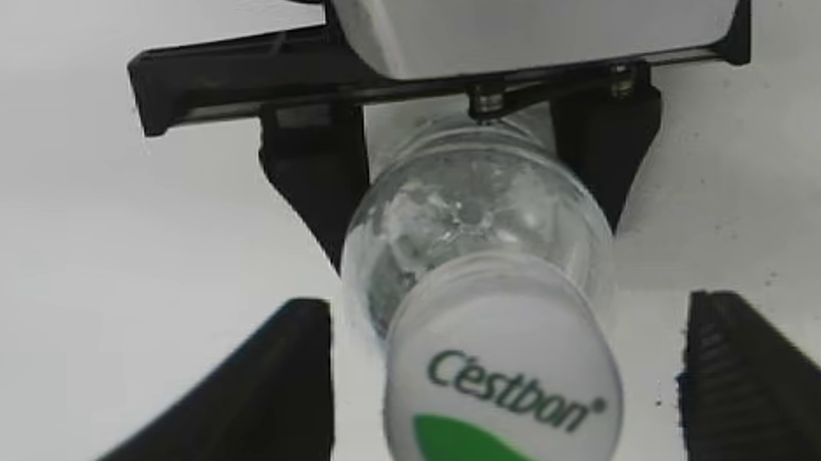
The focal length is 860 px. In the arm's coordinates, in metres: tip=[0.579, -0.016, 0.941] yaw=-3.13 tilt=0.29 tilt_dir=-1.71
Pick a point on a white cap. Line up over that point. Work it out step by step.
White cap: at (501, 419)
Spot straight below the gripper: (512, 360)
Offset right in the picture ≈ -0.002 m
Offset up in the picture ≈ -0.003 m
Picture right, in the arm's axes = (cos(yaw), sin(yaw)) = (cos(-3.13), sin(-3.13)) = (-1.000, -0.012)
Picture up, in the arm's axes = (-sin(yaw), cos(yaw)) = (0.012, -1.000)
Move = offset right × picture right + offset up × picture up = -0.002 × (-1.000, -0.012) + (-0.003) × (0.012, -1.000) = (0.002, 0.003) m
Target = tip + move = (0.579, -0.016) + (0.002, 0.003) = (0.581, -0.013) m
Length of the move = √(0.002² + 0.003²) = 0.004 m
Lined up to begin with (within 0.02 m)? 0.004 < 0.02, so yes
